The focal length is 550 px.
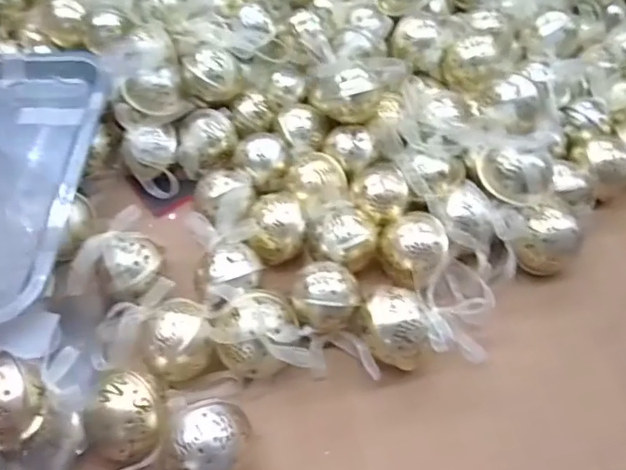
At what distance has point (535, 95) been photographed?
0.485 meters

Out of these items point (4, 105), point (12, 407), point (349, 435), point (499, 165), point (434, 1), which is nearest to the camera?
point (12, 407)

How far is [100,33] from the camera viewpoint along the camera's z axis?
0.567m

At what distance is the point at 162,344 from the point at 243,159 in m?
0.196

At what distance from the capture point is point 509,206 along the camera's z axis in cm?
45.5

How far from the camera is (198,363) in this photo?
39.0cm

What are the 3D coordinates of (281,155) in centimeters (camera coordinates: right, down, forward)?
(-2.8, -7.1, 49.7)

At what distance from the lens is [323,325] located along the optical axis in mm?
405

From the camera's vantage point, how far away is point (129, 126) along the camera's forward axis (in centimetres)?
50.8

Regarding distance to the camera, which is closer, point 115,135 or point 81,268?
point 81,268

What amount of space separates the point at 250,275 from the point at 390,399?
0.456ft

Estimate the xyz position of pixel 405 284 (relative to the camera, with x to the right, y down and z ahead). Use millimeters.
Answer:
(73, 39, 446)

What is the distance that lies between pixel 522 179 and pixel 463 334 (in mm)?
131

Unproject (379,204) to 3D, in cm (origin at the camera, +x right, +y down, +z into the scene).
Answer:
(5.5, -2.5, 46.8)

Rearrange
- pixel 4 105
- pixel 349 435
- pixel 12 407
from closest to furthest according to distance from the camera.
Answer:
pixel 12 407 < pixel 349 435 < pixel 4 105

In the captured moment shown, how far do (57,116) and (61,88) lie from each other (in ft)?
0.127

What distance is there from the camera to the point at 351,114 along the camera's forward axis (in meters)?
0.509

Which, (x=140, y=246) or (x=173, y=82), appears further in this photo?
(x=173, y=82)

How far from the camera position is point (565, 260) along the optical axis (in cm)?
46.0

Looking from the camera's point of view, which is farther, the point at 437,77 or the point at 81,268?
the point at 437,77

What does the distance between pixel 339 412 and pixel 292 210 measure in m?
0.158

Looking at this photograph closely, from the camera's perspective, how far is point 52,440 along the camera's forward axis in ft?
1.229

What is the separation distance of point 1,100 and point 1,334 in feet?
0.888
